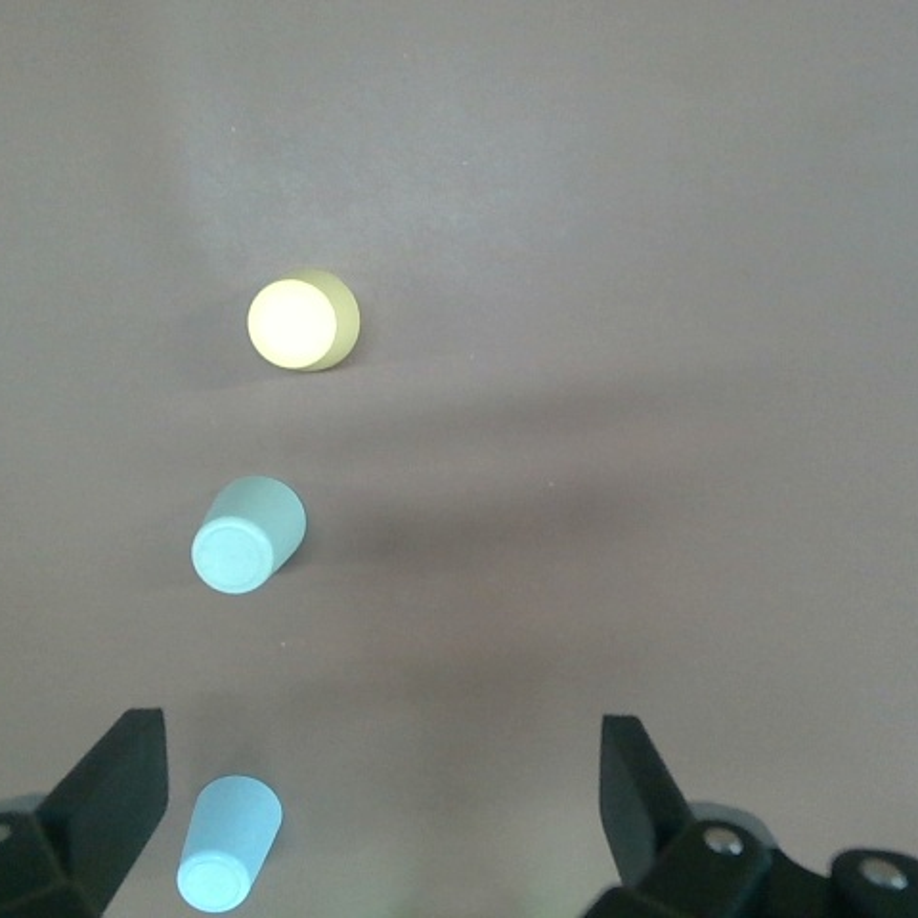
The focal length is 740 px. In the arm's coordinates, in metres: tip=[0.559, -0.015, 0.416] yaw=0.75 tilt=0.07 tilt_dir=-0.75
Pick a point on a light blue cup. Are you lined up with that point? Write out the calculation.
Light blue cup: pixel (253, 530)
Where the gripper would land: (416, 436)
Error right in the picture ≈ -0.110 m
Error up in the picture ≈ -0.049 m
Picture right, in the arm's axes = (cos(yaw), sin(yaw)) = (cos(0.75), sin(0.75)) = (0.732, 0.682)
Picture up, in the arm's axes = (-sin(yaw), cos(yaw)) = (-0.682, 0.732)
Move = error right · picture right + error up · picture up = -0.110 · (0.732, 0.682) + (-0.049) · (-0.682, 0.732) = (-0.047, -0.111) m
New position = tip + move = (0.559, -0.015) + (-0.047, -0.111) = (0.512, -0.126) m
Length of the move = √((-0.047)² + (-0.111)²) = 0.121 m
Lined up (within 0.02 m)? 0.121 ≥ 0.02, so no
